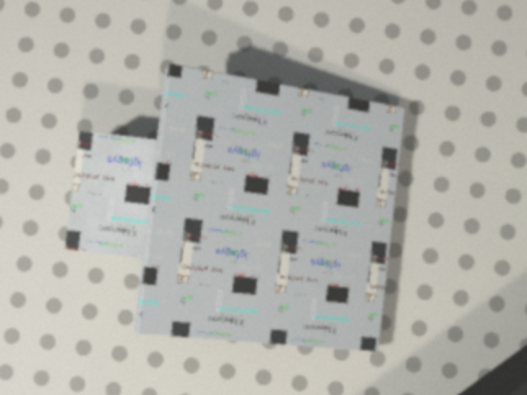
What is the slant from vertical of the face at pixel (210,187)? 71 deg
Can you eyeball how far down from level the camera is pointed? 86 deg
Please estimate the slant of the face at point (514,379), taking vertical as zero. 1 deg
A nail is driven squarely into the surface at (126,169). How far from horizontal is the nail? 90 deg
